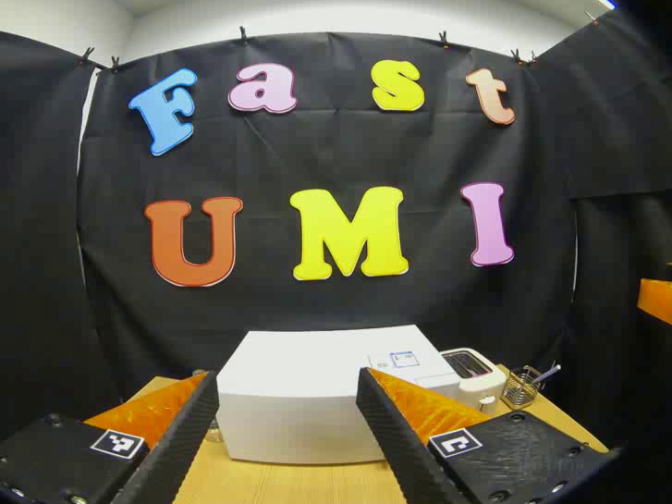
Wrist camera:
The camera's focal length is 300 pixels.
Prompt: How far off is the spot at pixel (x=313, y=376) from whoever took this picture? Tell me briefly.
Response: Estimated at 40.9 centimetres.

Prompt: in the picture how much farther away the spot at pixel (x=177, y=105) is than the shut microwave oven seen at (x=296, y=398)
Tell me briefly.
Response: 37.3 centimetres behind.

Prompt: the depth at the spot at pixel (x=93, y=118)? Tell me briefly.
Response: Close to 67.1 centimetres.

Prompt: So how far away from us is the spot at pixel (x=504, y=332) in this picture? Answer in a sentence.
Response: The spot at pixel (x=504, y=332) sits about 83.8 centimetres away.

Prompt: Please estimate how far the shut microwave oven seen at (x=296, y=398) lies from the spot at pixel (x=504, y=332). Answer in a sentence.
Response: That's roughly 78.4 centimetres.

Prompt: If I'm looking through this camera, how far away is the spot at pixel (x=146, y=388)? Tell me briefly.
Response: About 60.0 centimetres.

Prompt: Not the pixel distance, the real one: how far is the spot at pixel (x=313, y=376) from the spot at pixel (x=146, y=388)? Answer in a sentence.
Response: I'd say 55.1 centimetres.

